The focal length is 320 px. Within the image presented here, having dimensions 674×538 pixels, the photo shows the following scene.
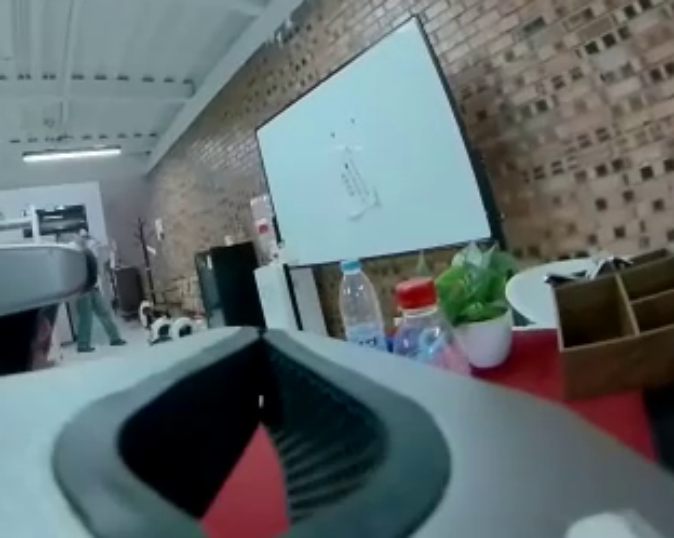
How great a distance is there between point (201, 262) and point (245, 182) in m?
0.793

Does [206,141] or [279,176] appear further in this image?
[206,141]

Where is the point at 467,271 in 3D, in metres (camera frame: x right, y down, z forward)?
(0.218, 0.010, 0.561)

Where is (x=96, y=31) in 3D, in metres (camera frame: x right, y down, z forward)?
(-1.899, -1.813, 1.654)

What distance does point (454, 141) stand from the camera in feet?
3.743

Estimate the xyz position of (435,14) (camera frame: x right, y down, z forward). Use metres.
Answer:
(0.535, -1.149, 1.243)

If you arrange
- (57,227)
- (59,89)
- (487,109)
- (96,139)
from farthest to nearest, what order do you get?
(57,227) > (96,139) > (59,89) > (487,109)

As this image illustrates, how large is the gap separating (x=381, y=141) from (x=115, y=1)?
2.212m

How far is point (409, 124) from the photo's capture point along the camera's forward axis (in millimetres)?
1228

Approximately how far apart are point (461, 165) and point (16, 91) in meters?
3.624

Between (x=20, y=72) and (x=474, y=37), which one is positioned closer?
(x=474, y=37)

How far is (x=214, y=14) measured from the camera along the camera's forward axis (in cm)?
203.0

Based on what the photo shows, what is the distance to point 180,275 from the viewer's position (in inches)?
169.89

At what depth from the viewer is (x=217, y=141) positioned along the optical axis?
2831 mm

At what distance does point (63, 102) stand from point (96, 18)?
3.540 feet

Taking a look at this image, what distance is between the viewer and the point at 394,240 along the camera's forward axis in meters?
1.454

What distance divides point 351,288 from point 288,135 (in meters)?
1.401

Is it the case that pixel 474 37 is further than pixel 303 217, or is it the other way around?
pixel 303 217

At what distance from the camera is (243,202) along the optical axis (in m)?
2.763

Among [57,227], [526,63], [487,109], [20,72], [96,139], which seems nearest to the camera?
[526,63]

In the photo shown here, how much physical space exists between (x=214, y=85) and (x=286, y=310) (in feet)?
7.278

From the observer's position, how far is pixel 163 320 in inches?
140.47

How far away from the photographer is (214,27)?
2.208 m
